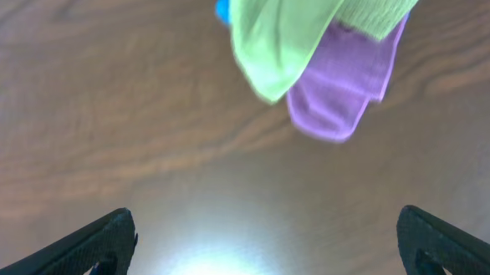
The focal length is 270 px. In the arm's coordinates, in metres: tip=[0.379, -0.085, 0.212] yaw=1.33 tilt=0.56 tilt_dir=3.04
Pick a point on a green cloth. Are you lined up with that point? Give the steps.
Green cloth: pixel (284, 10)
Going straight down, the gripper lands at: (279, 184)
Gap right in the picture ≈ 0.007 m
Gap up in the picture ≈ 0.176 m
Picture right, in the arm's axes = (cos(yaw), sin(yaw)) = (cos(1.33), sin(1.33)) = (0.238, 0.971)
Picture up, in the arm's axes = (-sin(yaw), cos(yaw)) = (-0.971, 0.238)
Move = gap right × picture right + gap up × picture up = 0.007 × (0.238, 0.971) + 0.176 × (-0.971, 0.238) = (-0.169, 0.049) m
Target = tip + move = (0.379, -0.085) + (-0.169, 0.049) = (0.210, -0.036) m
Length of the move = √((-0.169)² + 0.049²) = 0.176 m
Lined up (within 0.02 m)? 0.176 ≥ 0.02, so no
